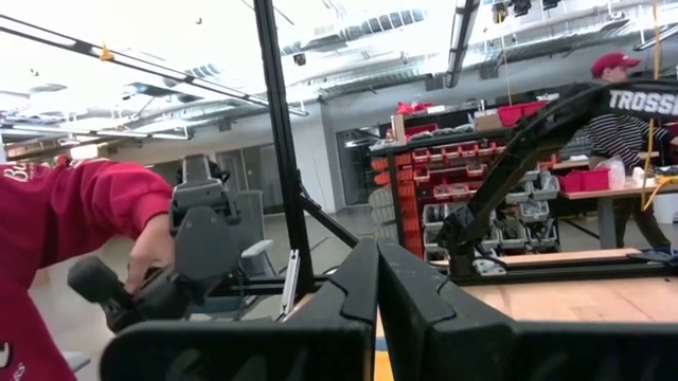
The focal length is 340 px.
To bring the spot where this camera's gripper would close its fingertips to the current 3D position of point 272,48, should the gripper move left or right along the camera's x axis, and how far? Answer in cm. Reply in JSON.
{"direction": "left", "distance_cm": 16.4}

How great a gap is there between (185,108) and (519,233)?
175.94 inches

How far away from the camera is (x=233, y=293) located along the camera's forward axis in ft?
2.847

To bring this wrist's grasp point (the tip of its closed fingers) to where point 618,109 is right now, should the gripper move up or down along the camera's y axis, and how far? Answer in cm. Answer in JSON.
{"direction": "up", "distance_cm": 11.8}

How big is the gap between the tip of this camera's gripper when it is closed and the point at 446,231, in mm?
654

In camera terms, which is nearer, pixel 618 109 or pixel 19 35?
pixel 618 109

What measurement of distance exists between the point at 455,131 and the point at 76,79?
4.330 meters

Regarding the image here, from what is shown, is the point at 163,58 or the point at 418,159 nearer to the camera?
the point at 418,159

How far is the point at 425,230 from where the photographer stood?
8.162 ft

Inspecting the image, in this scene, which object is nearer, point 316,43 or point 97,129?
point 316,43

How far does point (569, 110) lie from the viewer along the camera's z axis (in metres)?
0.453

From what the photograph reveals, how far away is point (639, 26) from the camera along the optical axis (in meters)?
3.965

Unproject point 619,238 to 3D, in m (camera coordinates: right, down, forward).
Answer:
(1.846, 0.302, 2.253)

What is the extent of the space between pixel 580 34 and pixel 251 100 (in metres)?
4.242

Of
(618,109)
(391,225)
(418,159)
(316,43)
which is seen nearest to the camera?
(618,109)

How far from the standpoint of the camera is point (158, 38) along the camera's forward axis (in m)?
3.358

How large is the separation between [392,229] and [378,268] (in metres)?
2.802

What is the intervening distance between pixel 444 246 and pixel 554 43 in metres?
4.850

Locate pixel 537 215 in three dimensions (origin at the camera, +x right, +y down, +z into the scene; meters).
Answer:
(1.176, 0.133, 2.039)

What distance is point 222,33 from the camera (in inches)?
142.21

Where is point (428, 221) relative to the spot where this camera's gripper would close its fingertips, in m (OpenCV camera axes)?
(0.628, 0.190, 2.394)

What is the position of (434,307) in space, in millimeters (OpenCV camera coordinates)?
(17, 21, 63)

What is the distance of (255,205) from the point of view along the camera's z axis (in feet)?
7.659

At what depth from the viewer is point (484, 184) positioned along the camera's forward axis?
0.627 m

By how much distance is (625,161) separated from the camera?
2.147m

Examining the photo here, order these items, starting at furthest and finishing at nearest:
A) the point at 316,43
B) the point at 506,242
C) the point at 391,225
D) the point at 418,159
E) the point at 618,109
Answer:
the point at 316,43 > the point at 391,225 > the point at 418,159 > the point at 506,242 > the point at 618,109

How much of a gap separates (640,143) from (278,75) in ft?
8.128
